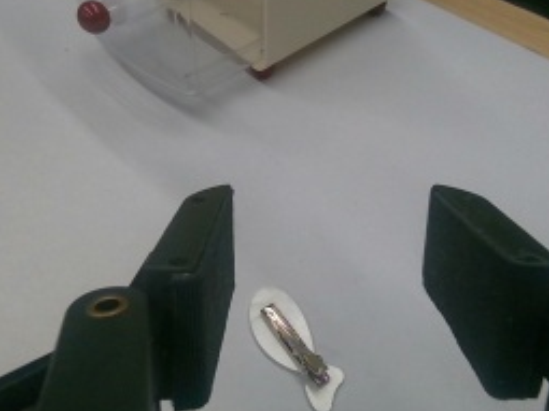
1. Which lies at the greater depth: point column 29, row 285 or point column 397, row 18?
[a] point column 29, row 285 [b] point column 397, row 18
b
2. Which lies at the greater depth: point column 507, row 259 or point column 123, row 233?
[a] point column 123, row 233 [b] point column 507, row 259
a
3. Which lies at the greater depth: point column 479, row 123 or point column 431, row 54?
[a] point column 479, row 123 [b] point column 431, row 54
b
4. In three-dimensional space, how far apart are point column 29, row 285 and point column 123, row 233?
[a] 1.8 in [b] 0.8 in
a
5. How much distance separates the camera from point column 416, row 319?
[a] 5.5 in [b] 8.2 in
b
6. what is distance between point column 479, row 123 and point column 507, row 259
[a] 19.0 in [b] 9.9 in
b
